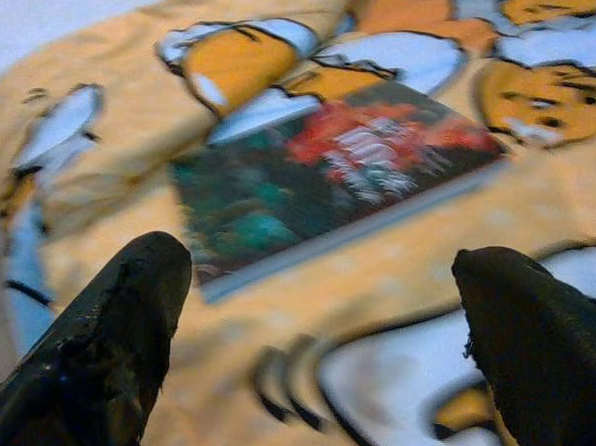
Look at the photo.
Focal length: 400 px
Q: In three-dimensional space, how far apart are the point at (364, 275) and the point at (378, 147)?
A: 4.0 inches
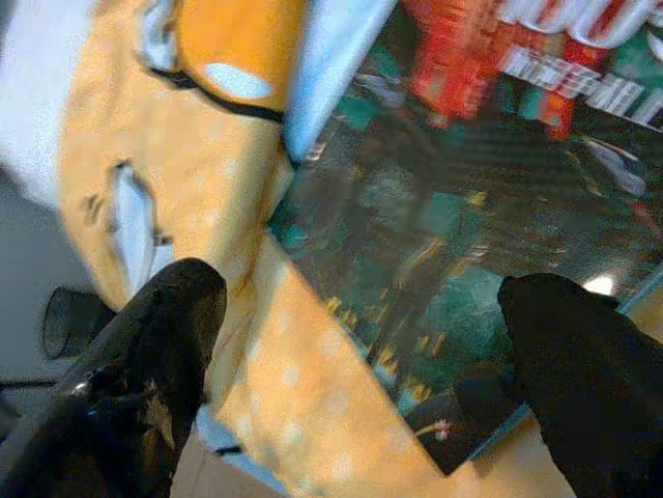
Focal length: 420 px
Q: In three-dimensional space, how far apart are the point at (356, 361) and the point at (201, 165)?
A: 5.2 inches
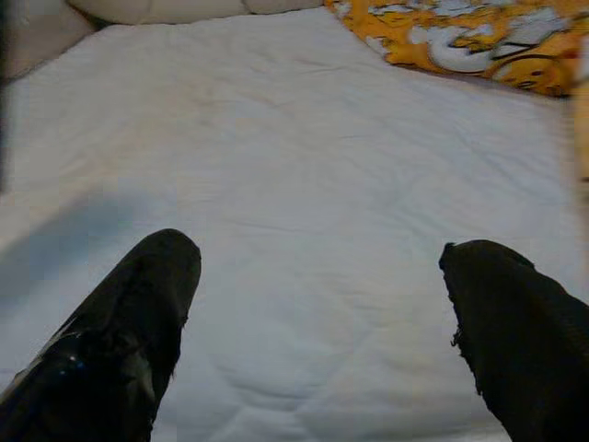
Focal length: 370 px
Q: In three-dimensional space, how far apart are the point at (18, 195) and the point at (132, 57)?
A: 21.3 inches
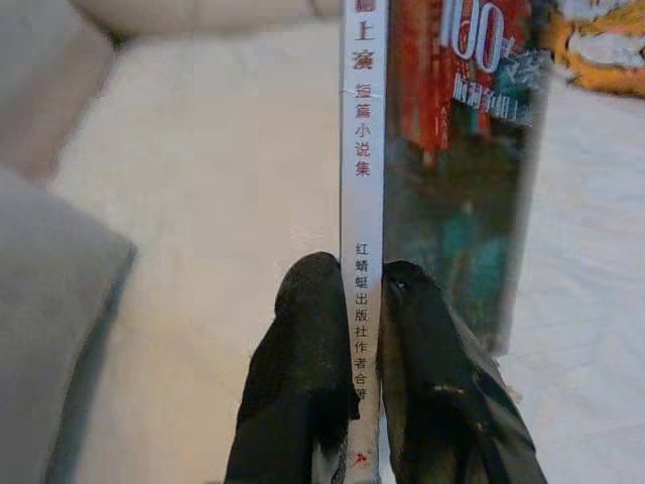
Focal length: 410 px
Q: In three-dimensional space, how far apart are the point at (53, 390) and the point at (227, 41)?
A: 32.2 inches
